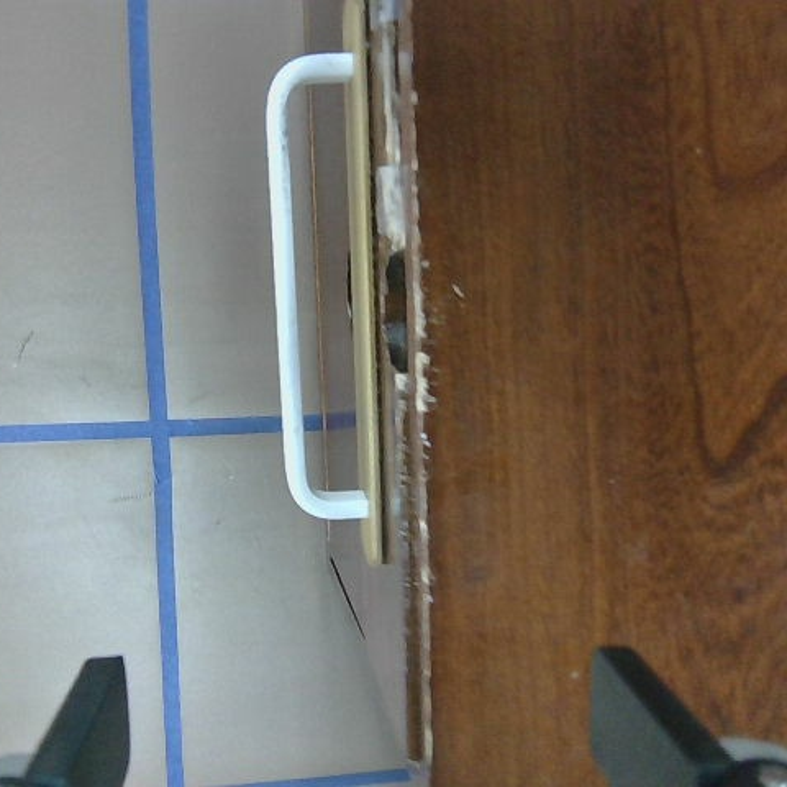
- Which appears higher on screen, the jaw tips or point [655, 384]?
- In the photo, point [655, 384] appears higher than the jaw tips.
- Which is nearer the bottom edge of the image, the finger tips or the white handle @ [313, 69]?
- The finger tips are nearer the bottom of the image than the white handle @ [313, 69].
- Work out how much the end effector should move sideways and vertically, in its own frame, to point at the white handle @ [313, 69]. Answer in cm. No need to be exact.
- The gripper should go 1 cm left and 16 cm up.
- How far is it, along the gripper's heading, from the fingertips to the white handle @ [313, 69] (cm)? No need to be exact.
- I'd say 12 cm.
